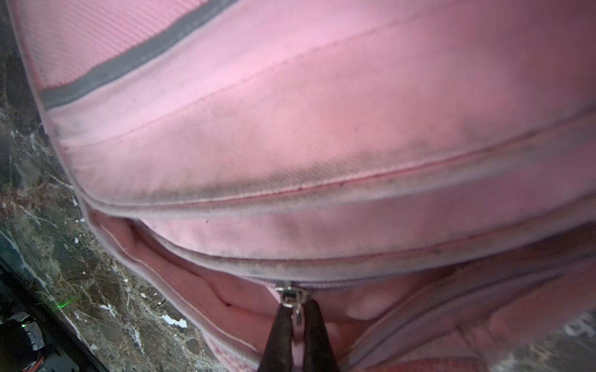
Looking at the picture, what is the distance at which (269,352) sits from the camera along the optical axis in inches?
2.50

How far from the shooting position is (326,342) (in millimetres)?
66

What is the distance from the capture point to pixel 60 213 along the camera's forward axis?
242 millimetres

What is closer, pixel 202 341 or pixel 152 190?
pixel 152 190

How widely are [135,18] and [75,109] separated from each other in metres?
0.040

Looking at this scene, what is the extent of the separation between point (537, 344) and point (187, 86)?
0.590ft

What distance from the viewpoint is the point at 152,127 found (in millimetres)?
78

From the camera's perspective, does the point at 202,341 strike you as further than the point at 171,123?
Yes

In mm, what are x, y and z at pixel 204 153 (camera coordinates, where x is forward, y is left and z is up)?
(71, 31, 12)

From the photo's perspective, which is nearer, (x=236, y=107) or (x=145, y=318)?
(x=236, y=107)

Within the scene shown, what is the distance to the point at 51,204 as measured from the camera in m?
0.246

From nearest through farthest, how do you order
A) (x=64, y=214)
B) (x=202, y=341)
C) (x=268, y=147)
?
(x=268, y=147)
(x=202, y=341)
(x=64, y=214)

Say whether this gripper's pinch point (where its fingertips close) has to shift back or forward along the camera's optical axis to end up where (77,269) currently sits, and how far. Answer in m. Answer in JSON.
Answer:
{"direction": "forward", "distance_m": 0.154}

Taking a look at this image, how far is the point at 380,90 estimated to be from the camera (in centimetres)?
5.6

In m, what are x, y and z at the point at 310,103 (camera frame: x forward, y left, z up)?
(0.059, -0.004, 0.024)

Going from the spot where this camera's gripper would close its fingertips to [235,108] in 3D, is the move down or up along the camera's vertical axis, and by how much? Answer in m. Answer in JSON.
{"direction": "up", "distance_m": 0.075}

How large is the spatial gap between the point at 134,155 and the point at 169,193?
22mm

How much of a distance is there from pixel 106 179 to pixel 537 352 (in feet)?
0.671

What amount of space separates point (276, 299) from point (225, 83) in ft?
0.298

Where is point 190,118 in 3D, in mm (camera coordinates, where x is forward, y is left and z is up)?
(72, 36, 24)

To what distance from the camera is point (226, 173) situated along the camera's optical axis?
6.9cm

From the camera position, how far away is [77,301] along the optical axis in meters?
0.259

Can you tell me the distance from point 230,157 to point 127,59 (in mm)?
50

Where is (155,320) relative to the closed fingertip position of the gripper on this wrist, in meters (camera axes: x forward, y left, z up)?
(0.118, 0.141, -0.071)

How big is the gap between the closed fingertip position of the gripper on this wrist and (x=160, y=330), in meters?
0.196

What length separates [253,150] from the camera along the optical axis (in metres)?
0.065

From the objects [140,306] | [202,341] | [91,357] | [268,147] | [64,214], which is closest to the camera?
[268,147]
